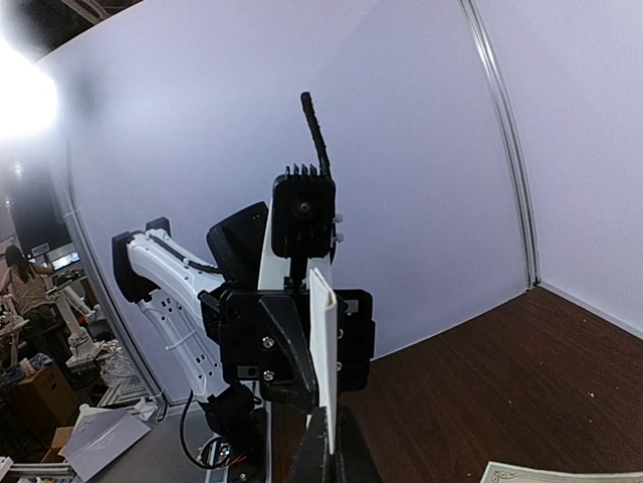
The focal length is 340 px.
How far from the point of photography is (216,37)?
0.594 metres

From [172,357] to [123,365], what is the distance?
34.3 centimetres

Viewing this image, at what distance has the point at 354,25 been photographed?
63.0 centimetres

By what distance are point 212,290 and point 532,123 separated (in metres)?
0.719

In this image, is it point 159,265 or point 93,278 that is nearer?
point 159,265

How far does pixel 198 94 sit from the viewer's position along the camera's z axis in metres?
0.614

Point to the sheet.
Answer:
(323, 342)

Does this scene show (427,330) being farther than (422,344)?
Yes

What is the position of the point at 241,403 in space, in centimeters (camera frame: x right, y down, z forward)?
(-14.0, 27.1, 50.9)

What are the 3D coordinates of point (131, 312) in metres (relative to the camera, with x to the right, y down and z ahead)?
(-0.445, 0.167, 0.679)

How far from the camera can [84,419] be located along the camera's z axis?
0.614 m

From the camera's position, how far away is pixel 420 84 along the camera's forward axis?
26.57 inches

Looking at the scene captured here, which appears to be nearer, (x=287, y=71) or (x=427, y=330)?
(x=287, y=71)

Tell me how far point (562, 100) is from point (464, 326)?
52.9cm

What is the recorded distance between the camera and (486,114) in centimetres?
71.0

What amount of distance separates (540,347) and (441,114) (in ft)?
1.745

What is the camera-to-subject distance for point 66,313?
1058 mm

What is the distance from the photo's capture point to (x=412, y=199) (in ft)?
2.367
